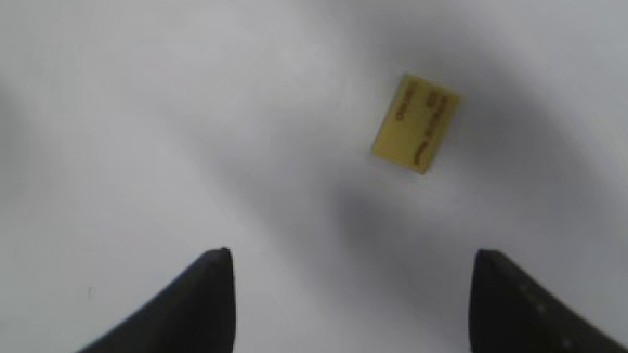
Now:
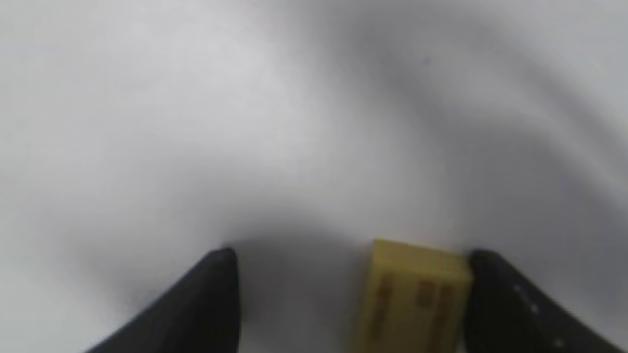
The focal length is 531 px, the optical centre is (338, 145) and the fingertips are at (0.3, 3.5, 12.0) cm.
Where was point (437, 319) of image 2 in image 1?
[435, 116]
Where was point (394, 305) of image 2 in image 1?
[413, 102]
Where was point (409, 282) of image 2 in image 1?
[425, 90]
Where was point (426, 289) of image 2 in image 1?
[433, 96]
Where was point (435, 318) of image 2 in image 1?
[434, 115]
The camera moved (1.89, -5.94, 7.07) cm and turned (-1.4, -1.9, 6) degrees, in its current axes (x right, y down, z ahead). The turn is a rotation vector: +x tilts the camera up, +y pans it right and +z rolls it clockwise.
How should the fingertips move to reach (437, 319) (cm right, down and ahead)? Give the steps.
In image 1: (435, 116)
Lens distortion: small
With the camera's turn undone = (435, 116) rotated by (1.4, 1.9, -6) degrees = (449, 92)
Parallax in y = 92 - 319 = -227 px
Pixels from centre = 92 - 145 = -53 px
Depth = (focal length * move down - pixels from centre * move ahead) / parallax = (531 * (-5.94) - (-53) * 7.07) / (-227) = (-3154.14 - (-374.71)) / (-227) = -2779.43 / (-227) = 12.2 cm
Right of the camera = (x - centre x) * depth / focal length = (437 - 338) * 12.2 / 531 = 2.3 cm
Down from the camera = (y - centre y) * depth / focal length = (319 - 145) * 12.2 / 531 = 4.0 cm
From the fingertips = (right, down, depth) - fingertips = (2.3, 4.0, 12.2) - (0.3, 3.5, 12.0) = (2.0, 0.5, 0.2) cm
Would the fingertips close on that exact spot? yes
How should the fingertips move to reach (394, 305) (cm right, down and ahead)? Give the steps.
In image 1: (413, 102)
Lens distortion: small
With the camera's turn undone = (413, 102) rotated by (1.4, 1.9, -6) degrees = (426, 80)
Parallax in y = 80 - 305 = -225 px
Pixels from centre = 80 - 145 = -65 px
Depth = (focal length * move down - pixels from centre * move ahead) / parallax = (531 * (-5.94) - (-65) * 7.07) / (-225) = (-3154.14 - (-459.55)) / (-225) = -2694.59 / (-225) = 12.0 cm
Right of the camera = (x - centre x) * depth / focal length = (394 - 338) * 12.0 / 531 = 1.3 cm
Down from the camera = (y - centre y) * depth / focal length = (305 - 145) * 12.0 / 531 = 3.6 cm
From the fingertips = (right, down, depth) - fingertips = (1.3, 3.6, 12.0) - (0.3, 3.5, 12.0) = (1.0, 0.1, 0.0) cm
Would the fingertips close on that exact spot? yes
